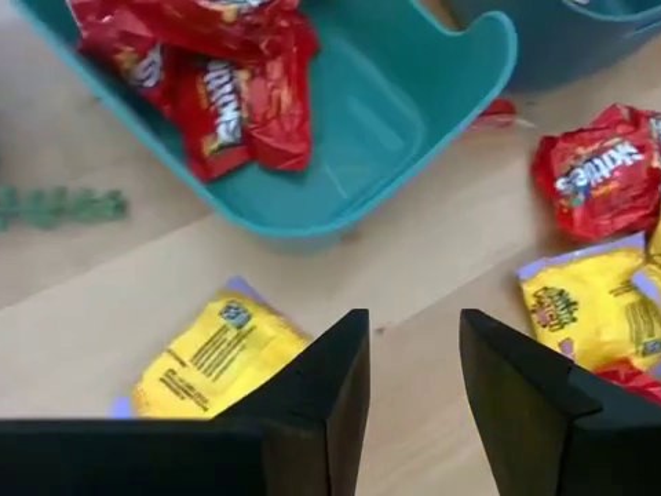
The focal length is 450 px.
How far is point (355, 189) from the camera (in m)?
0.236
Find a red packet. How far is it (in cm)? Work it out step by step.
Position in the image: (596, 174)
Opposite edges: (588, 129), (609, 234)
Span in pixels = √((609 − 588)² + (234 − 129)²) = 107 px
Physical span ≈ 6.3 cm
Depth = focal length × physical span / span in pixels = 450 × 6.3 / 107 = 26.5 cm
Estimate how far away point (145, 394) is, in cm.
19.3
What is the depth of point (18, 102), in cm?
21.9
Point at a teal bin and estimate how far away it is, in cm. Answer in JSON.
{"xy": [411, 76], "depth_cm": 23.8}
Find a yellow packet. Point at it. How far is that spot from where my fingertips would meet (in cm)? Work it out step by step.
Where the fingertips would meet: at (413, 330), depth ≈ 11.0 cm
Yellow packet: at (596, 321), depth ≈ 23.3 cm
Forward = object depth − fingertip depth = 23.3 − 11.0 = 12.3 cm
Right of the fingertips ≈ 10.8 cm
Down from the fingertips ≈ 1.7 cm
Distance = √(forward² + right² + down²) = √(12.3² + 10.8² + 1.7²) = 16.5 cm
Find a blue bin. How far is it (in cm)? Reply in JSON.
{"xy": [579, 35], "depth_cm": 20.6}
